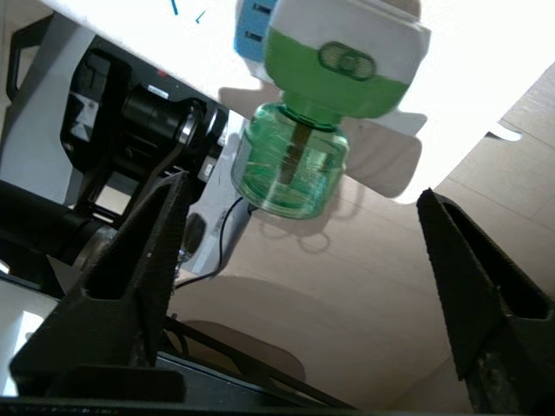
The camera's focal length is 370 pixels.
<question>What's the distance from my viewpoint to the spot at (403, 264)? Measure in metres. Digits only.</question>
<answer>1.304</answer>
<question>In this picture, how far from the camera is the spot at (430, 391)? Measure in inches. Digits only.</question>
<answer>60.9</answer>
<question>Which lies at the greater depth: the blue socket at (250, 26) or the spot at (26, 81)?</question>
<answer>spot at (26, 81)</answer>
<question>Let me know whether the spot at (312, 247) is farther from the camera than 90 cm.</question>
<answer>yes</answer>
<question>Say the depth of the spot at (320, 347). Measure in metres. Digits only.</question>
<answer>1.601</answer>
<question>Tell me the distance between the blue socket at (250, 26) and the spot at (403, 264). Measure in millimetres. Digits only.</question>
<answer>1239</answer>
